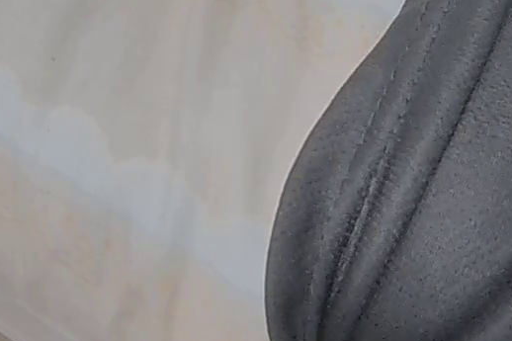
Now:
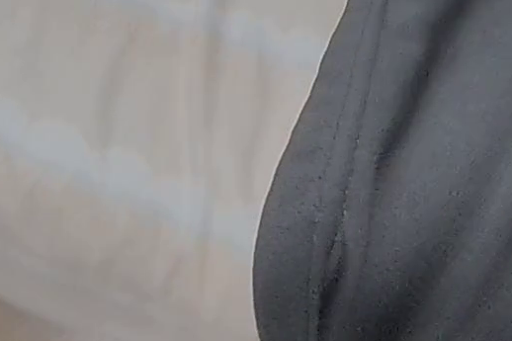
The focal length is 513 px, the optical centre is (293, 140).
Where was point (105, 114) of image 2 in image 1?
[58, 52]
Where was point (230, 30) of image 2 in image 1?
out of view
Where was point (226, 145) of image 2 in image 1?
[234, 115]
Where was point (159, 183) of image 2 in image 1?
[119, 164]
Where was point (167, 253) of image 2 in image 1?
[119, 280]
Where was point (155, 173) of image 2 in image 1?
[115, 148]
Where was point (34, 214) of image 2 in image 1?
out of view
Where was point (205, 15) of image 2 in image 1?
out of view
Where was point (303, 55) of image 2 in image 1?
out of view
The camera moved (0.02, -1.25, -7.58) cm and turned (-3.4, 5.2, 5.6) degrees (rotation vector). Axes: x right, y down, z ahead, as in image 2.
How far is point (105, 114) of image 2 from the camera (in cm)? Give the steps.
Same point in image 1: (58, 52)
Lens distortion: too large to triangulate
Depth ~ 18.9 cm
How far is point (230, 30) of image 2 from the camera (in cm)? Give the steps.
Same point in image 1: out of view, so can't triangulate
Depth ~ 20.7 cm
